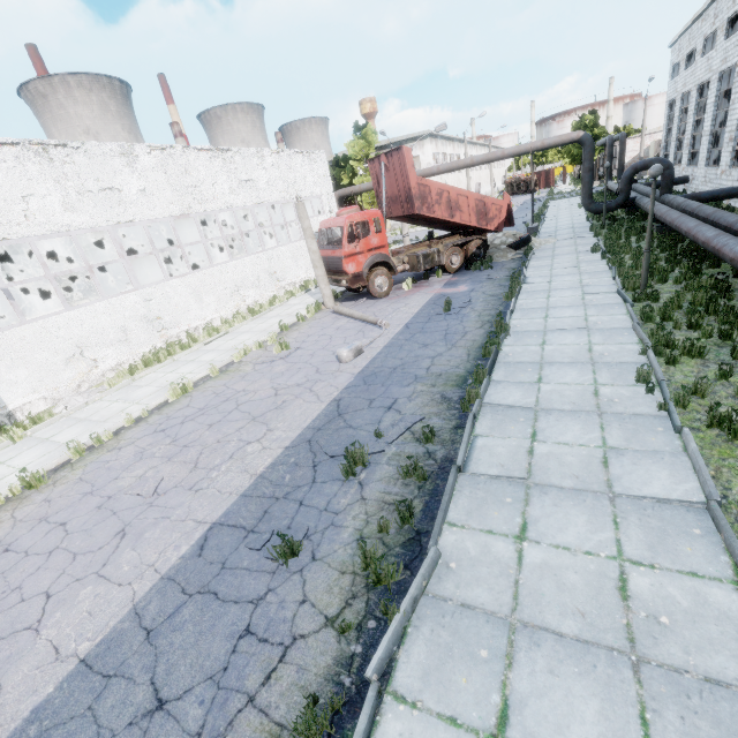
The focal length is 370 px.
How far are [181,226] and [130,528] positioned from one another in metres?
36.0

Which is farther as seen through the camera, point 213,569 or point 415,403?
point 415,403

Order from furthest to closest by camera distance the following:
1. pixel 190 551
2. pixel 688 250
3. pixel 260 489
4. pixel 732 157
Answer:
pixel 732 157
pixel 688 250
pixel 260 489
pixel 190 551

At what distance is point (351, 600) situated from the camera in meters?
4.24

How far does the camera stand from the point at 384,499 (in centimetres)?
555

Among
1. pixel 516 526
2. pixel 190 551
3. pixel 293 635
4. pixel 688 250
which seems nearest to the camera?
pixel 293 635

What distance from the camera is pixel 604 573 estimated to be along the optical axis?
395cm

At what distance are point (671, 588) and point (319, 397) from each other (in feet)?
23.0

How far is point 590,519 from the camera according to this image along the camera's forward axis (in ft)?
15.0

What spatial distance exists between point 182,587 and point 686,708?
532cm

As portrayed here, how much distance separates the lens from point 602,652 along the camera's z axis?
10.9ft

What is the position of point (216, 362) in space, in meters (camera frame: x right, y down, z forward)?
(-5.46, -0.23, 13.19)

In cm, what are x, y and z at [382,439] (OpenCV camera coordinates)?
(25, 134, 695)

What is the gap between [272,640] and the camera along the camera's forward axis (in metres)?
4.00

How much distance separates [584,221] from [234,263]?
22.9m

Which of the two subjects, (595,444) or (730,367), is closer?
(595,444)

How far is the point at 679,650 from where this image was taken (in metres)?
3.23

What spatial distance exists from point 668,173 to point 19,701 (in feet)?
95.9

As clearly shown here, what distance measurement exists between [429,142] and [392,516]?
4852 centimetres

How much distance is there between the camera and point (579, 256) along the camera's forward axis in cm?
1670

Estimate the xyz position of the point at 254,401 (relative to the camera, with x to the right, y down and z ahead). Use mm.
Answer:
(-2981, 854, 9586)

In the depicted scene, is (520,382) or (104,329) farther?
(104,329)

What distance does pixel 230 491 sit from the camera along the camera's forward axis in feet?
21.2
